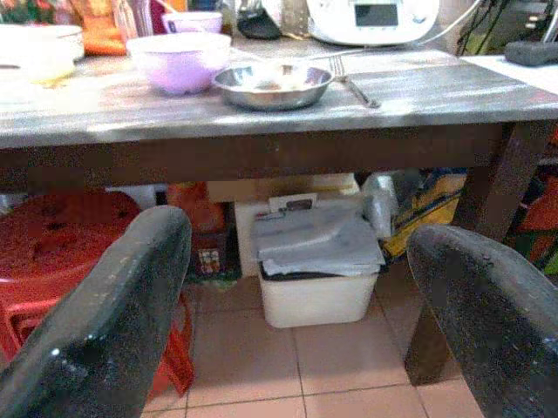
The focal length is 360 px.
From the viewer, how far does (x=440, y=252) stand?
3.42 inches

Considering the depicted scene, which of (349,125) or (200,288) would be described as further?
(200,288)

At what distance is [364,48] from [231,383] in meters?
0.862

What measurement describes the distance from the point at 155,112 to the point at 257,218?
600 mm

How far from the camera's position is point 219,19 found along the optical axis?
818 millimetres

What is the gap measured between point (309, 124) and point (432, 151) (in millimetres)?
191

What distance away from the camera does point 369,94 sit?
1.617ft

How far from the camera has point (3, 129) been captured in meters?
0.399

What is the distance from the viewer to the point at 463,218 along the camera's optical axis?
615mm

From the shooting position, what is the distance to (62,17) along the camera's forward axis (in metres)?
0.825

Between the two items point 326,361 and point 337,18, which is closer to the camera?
point 337,18

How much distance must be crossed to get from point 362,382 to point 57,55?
3.127 ft

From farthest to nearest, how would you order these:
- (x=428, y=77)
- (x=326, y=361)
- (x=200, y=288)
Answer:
1. (x=200, y=288)
2. (x=326, y=361)
3. (x=428, y=77)

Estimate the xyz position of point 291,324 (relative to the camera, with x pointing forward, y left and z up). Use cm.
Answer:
(101.9, -2.6, -34.3)

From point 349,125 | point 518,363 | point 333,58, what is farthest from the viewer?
point 333,58

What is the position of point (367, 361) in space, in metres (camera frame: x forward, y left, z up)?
(0.937, -0.225, -0.416)

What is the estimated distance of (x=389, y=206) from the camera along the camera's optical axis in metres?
1.051

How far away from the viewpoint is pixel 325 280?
0.906 meters

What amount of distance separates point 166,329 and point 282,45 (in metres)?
0.851

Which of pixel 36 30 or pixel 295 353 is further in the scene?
pixel 295 353

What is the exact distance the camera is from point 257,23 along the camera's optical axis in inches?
34.79

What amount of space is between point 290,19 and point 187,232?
3.204ft

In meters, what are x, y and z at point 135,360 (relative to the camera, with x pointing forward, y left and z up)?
(0.066, 0.028, -0.029)
